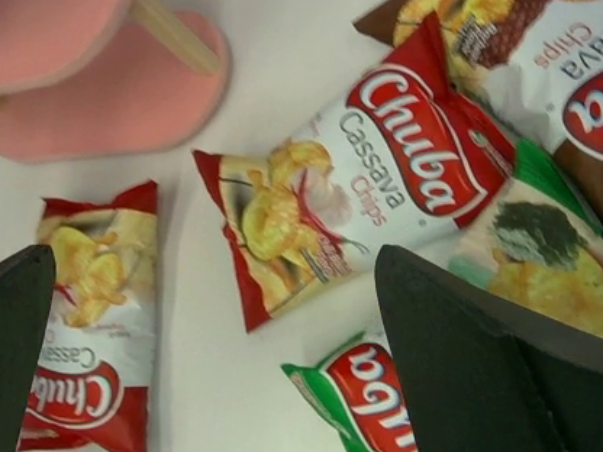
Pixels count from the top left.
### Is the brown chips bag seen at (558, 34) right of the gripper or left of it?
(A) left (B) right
B

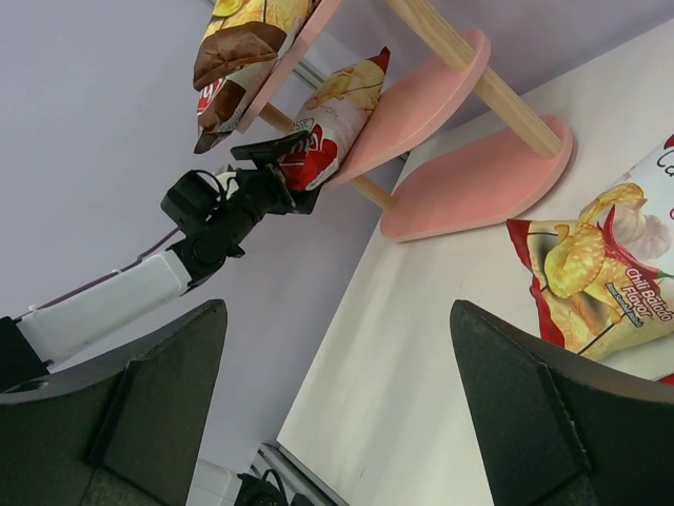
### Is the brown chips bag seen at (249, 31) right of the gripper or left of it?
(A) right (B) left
B

